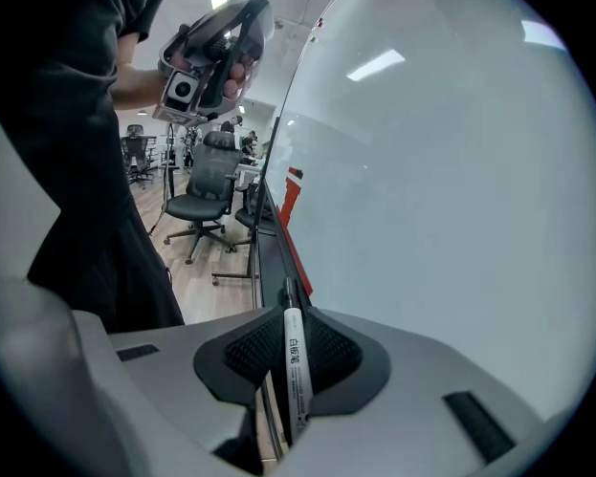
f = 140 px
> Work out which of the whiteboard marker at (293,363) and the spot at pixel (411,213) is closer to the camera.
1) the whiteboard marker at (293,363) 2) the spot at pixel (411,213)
2
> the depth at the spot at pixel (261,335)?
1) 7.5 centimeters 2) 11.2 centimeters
1
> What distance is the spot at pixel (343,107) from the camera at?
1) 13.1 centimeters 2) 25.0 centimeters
1
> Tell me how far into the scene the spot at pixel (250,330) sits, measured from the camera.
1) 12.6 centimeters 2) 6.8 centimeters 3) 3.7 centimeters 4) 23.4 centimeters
2
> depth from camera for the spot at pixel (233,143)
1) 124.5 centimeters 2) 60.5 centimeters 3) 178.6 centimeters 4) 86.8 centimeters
1
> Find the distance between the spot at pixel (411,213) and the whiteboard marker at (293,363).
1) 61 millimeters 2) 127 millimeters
2
